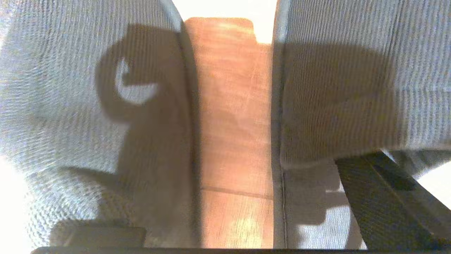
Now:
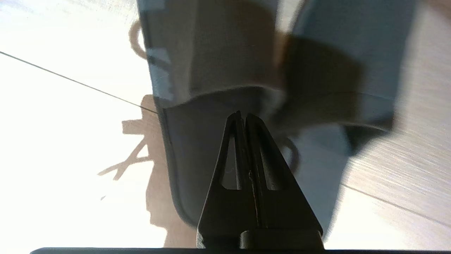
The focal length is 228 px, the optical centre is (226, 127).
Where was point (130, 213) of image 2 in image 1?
out of view
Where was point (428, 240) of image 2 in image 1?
out of view
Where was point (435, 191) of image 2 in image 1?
out of view
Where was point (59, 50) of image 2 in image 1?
out of view
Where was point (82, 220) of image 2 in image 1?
out of view
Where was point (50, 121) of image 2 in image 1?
out of view
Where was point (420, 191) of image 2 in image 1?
out of view
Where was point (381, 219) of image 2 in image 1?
out of view
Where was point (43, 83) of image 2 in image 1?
out of view
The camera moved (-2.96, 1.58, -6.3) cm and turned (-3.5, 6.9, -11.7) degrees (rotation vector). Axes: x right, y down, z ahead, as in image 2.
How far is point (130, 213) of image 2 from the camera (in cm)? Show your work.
Same point in image 1: out of view, so can't triangulate
Depth ≈ 20.6 cm
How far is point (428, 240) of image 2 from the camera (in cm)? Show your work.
Same point in image 1: out of view, so can't triangulate
Depth ≈ 27.8 cm
